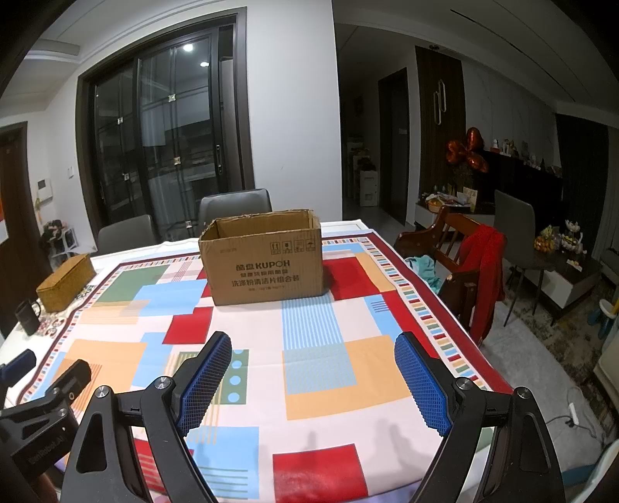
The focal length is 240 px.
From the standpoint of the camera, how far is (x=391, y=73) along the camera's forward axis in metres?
2.33

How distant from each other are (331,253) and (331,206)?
1.07 metres

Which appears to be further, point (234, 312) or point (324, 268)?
point (324, 268)

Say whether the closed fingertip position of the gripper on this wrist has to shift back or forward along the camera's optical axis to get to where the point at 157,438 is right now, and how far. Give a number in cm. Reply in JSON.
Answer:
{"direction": "back", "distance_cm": 8.6}

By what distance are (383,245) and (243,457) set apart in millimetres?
654

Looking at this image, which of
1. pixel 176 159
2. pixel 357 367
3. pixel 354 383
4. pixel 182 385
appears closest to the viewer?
pixel 182 385

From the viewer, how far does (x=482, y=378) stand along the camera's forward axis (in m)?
0.27

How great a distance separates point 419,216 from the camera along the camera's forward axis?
2.48m

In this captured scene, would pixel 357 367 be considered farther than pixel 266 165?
No

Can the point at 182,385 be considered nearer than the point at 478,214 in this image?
Yes

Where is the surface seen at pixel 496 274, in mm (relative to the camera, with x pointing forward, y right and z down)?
(585, 572, 23)

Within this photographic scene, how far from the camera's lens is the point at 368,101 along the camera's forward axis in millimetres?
3150

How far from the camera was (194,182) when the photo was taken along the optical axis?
155.1cm

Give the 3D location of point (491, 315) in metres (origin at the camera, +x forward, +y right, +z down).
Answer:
(0.657, 0.632, 0.173)

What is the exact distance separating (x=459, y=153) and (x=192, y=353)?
2903 millimetres

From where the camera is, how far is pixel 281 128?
136.3 centimetres

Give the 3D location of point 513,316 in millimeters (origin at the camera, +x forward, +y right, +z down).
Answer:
(1303, 1518, 376)

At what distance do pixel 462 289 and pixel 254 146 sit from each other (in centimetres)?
142.9

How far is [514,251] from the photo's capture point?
1078 mm

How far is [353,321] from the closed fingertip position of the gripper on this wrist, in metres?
0.32

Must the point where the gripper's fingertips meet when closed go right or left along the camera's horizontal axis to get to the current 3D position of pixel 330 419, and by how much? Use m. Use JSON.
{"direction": "right", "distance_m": 0.022}

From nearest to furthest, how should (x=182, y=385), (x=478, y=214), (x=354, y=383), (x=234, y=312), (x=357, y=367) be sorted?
(x=182, y=385)
(x=354, y=383)
(x=357, y=367)
(x=234, y=312)
(x=478, y=214)

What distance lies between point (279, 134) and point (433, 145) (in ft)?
5.98

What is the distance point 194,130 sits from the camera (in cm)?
135.9

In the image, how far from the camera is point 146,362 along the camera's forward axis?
33.4 cm

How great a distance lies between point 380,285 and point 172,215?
176.2 cm

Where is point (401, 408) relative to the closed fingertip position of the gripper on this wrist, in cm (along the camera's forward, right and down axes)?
(13.5, 11.8, 15.3)
